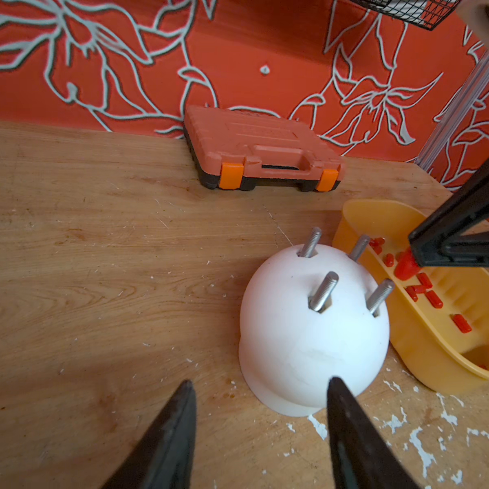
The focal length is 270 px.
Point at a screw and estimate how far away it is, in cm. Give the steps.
Position in the image: (317, 299)
Opposite edges: (311, 309), (336, 274)
Size in pixels = sqrt((336 - 311)^2 + (309 - 274)^2) = 43 px
Real size: about 2.7 cm
Depth = focal length * real size / size in pixels = 270 * 2.7 / 43 = 17.0 cm
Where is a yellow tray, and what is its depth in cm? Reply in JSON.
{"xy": [453, 360], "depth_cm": 24.2}
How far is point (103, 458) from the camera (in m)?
0.179
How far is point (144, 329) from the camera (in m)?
0.246
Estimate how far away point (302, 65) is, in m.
0.549
